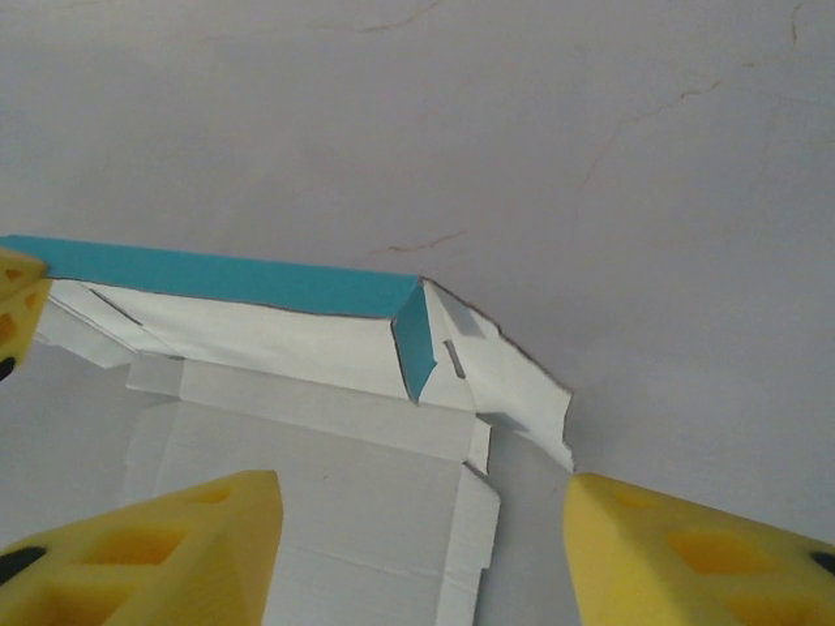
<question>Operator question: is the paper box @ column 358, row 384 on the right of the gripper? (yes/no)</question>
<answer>no</answer>
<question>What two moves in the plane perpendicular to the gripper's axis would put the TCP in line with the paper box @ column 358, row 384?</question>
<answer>0.034 m left / 0.087 m down</answer>
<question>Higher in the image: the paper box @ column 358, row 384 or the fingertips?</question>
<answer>the paper box @ column 358, row 384</answer>
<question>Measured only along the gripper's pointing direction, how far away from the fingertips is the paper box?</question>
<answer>0.162 m</answer>
